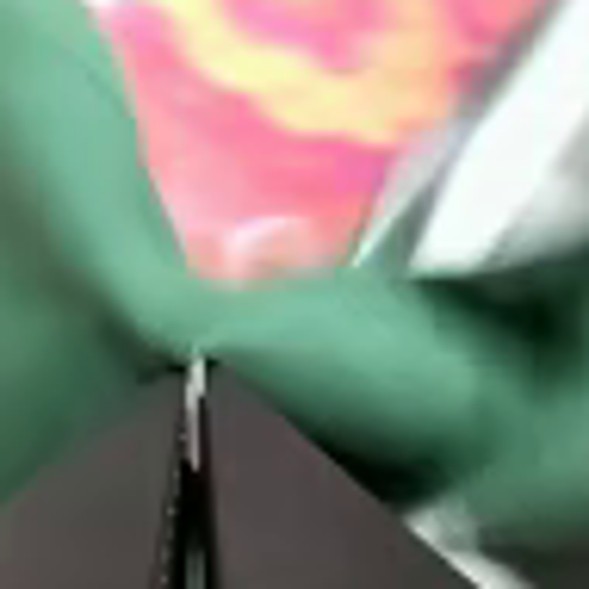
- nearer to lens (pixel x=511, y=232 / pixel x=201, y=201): Pixel x=201, y=201.
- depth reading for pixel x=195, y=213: 31.2 in.
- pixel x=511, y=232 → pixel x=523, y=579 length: 9.5 in.
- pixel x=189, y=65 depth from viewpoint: 32.6 in.
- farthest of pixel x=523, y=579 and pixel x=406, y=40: Pixel x=406, y=40.
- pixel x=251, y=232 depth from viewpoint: 32.0 in.
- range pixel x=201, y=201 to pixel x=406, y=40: 9.0 in.
